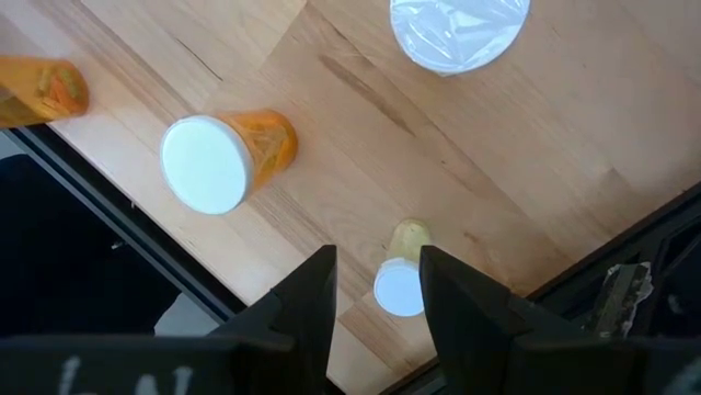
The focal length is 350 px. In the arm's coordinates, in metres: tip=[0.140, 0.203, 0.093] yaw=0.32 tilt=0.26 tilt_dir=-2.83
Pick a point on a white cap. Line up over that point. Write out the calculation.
White cap: pixel (205, 155)
Where the gripper would land: (414, 171)
Error right in the picture ≈ -0.083 m
Error up in the picture ≈ 0.021 m
Picture right, in the arm's axes = (cos(yaw), sin(yaw)) = (cos(0.32), sin(0.32)) = (0.949, 0.315)
Picture up, in the arm's axes = (-sin(yaw), cos(yaw)) = (-0.315, 0.949)
Move = error right · picture right + error up · picture up = -0.083 · (0.949, 0.315) + 0.021 · (-0.315, 0.949) = (-0.085, -0.006) m
Goal = tip + move = (0.140, 0.203) + (-0.085, -0.006) = (0.055, 0.197) m
Distance to move = √((-0.085)² + (-0.006)²) = 0.085 m
Already lined up (within 0.02 m)? 0.085 ≥ 0.02, so no
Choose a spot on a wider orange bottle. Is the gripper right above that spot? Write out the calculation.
Wider orange bottle: pixel (45, 97)
Where the gripper would land: (414, 171)
Error right in the picture ≈ -0.217 m
Error up in the picture ≈ 0.040 m
Picture right, in the arm's axes = (cos(yaw), sin(yaw)) = (cos(0.32), sin(0.32)) = (0.949, 0.315)
Picture up, in the arm's axes = (-sin(yaw), cos(yaw)) = (-0.315, 0.949)
Move = error right · picture right + error up · picture up = -0.217 · (0.949, 0.315) + 0.040 · (-0.315, 0.949) = (-0.219, -0.030) m
Goal = tip + move = (0.140, 0.203) + (-0.219, -0.030) = (-0.079, 0.173) m
Distance to move = √((-0.219)² + (-0.030)²) = 0.221 m
Lined up (within 0.02 m)? 0.221 ≥ 0.02, so no
